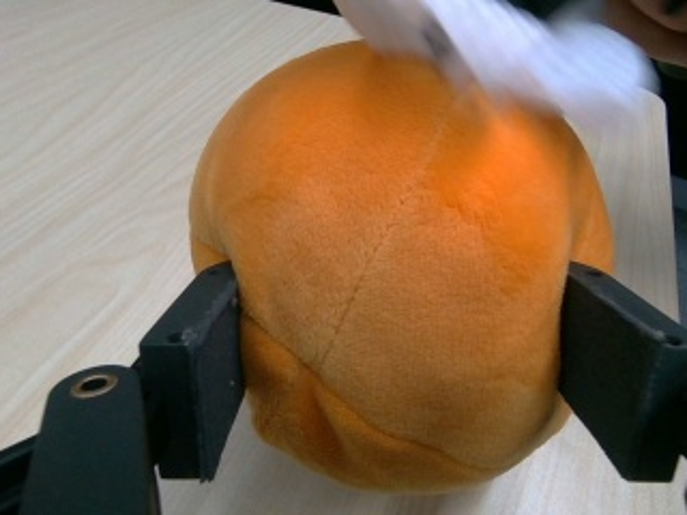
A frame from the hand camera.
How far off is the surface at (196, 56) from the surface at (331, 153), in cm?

Measured point to point, the surface at (331, 153) and the surface at (196, 56) are 32.9 cm apart.

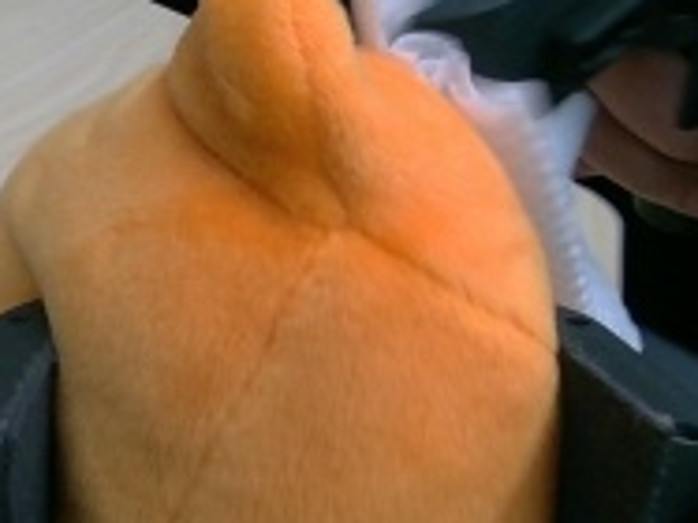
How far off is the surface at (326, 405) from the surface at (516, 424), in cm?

Measured point to point, the surface at (516, 424) and the surface at (326, 405) are 1.9 cm apart.

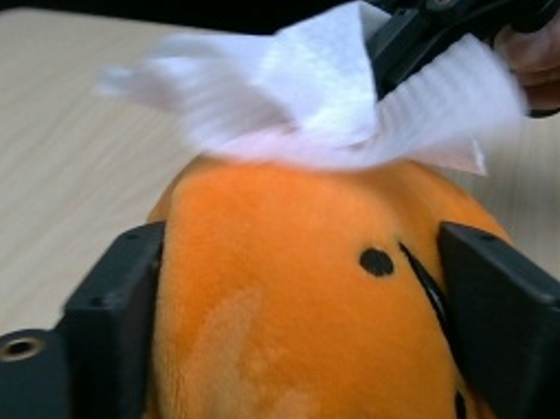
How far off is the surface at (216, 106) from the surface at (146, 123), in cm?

Measured point to point, the surface at (146, 123) and the surface at (216, 106) are 23.9 cm apart.

